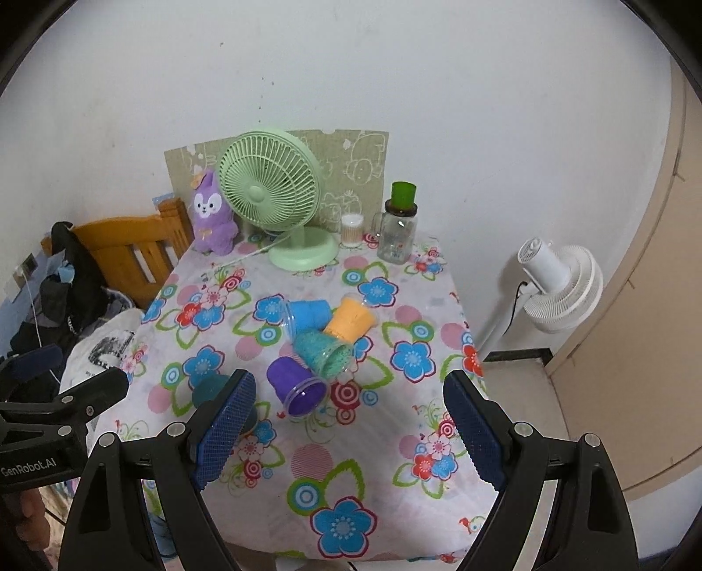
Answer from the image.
Estimate the distance that separates the purple cup at (297, 385) and pixel (456, 139). (Unit: millimetres) Number only.
Answer: 636
What depth would a depth sensor at the camera report for the dark teal cup at (209, 389)? (Unit: millimetres) Number only.
Answer: 289
What's the camera depth reading for the light teal cup at (325, 354)? (Unit: millimetres) Number only.
Answer: 380
Is there a blue cup in view?
Answer: Yes.
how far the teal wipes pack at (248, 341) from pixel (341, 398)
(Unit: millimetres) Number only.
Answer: No teal wipes pack visible.
